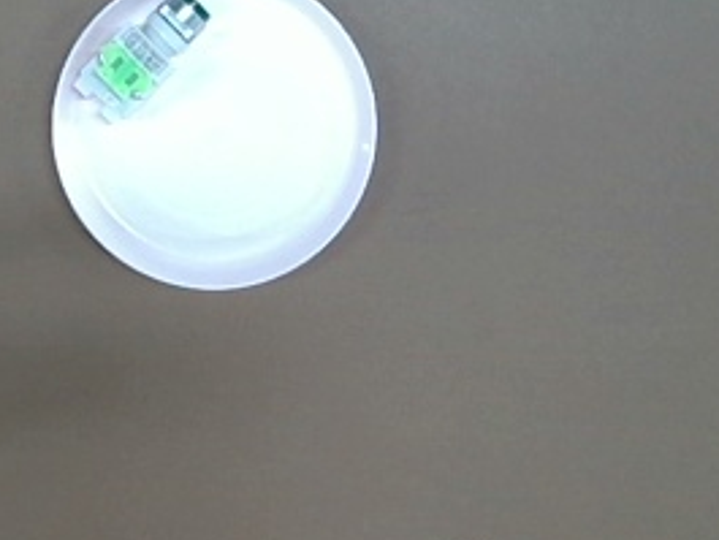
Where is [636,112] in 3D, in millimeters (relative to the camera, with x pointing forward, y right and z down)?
(635, 158, -93)

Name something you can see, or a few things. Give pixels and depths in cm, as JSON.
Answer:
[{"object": "pink plate", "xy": [259, 191], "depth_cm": 61.1}]

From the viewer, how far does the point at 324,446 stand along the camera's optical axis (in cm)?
64.8

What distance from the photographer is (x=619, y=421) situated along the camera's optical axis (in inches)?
26.33

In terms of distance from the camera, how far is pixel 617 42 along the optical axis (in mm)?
626

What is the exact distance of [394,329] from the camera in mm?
640

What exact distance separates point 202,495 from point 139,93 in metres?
0.248

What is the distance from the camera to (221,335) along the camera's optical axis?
62.8cm

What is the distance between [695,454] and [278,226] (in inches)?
11.38

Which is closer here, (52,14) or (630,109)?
(52,14)

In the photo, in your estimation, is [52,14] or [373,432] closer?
[52,14]

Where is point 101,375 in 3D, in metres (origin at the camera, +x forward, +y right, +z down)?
(0.623, -0.155, 0.064)

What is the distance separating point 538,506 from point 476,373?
3.63 inches

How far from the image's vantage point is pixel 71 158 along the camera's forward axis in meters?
0.587

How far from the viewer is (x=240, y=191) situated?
610 millimetres

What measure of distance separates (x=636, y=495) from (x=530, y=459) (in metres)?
0.069

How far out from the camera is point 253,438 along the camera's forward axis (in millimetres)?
642

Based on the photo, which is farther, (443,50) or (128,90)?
(443,50)
